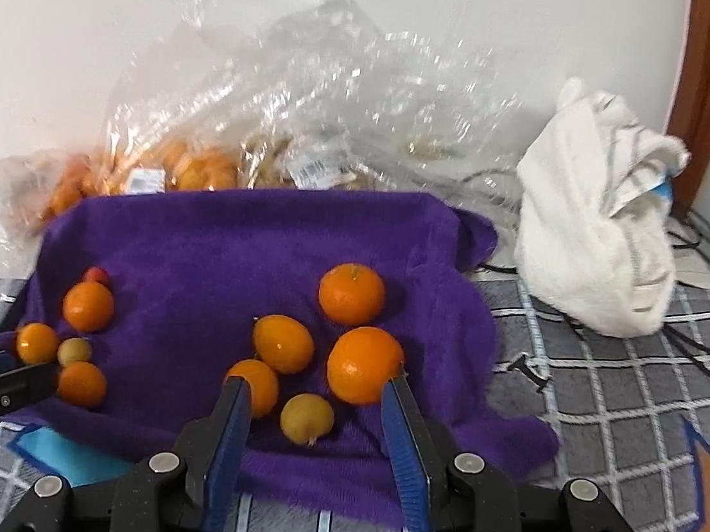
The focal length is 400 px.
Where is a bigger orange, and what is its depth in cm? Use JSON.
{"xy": [366, 356], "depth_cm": 19.5}
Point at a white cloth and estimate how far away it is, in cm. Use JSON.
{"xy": [591, 249], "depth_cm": 19.9}
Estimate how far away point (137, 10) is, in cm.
32.0
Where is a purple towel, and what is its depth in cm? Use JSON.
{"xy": [196, 266], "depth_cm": 30.3}
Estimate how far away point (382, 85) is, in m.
0.321
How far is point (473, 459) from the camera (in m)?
0.078
